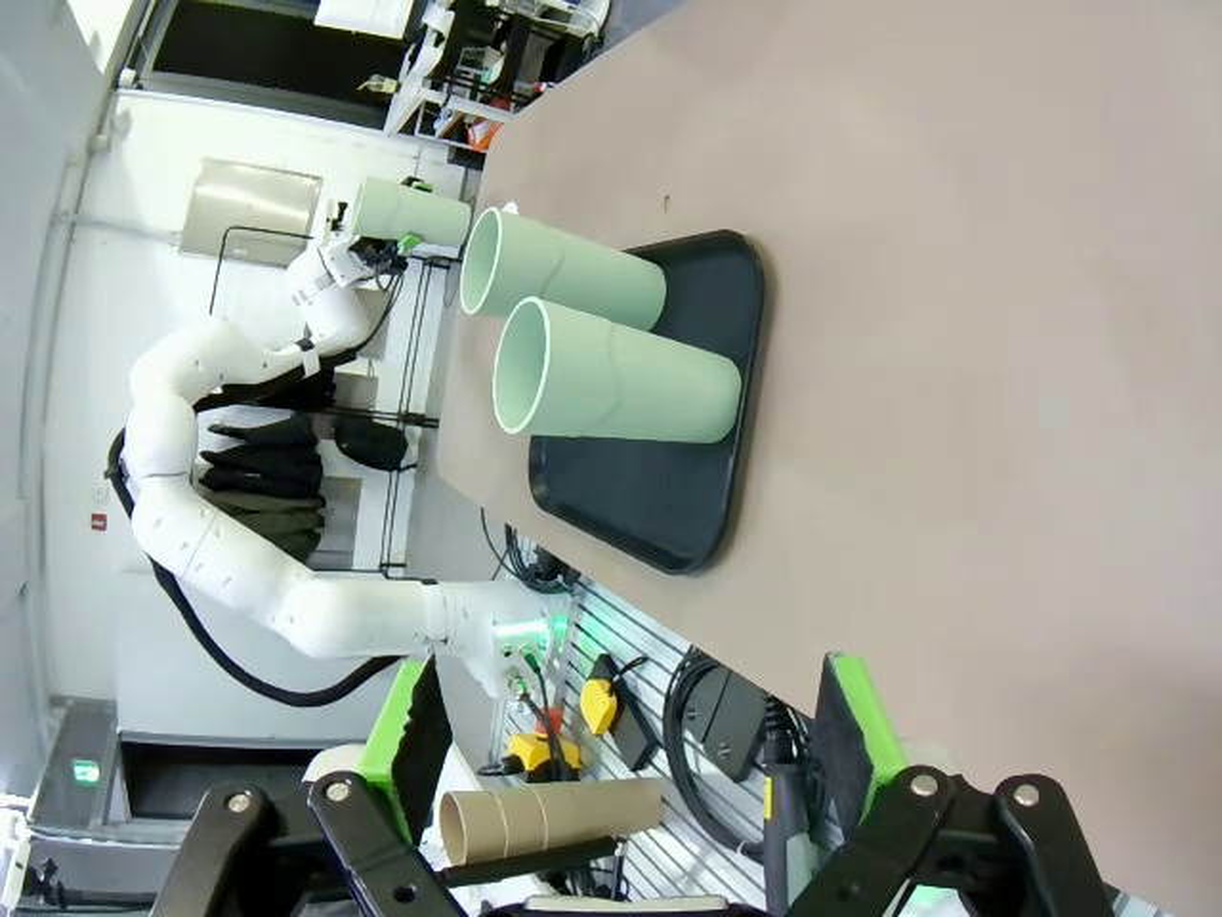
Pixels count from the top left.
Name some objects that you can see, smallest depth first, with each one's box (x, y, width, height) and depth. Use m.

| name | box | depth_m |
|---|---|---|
| black tray | [529, 231, 237, 342] | 0.555 |
| brown cardboard tube | [439, 778, 224, 87] | 0.631 |

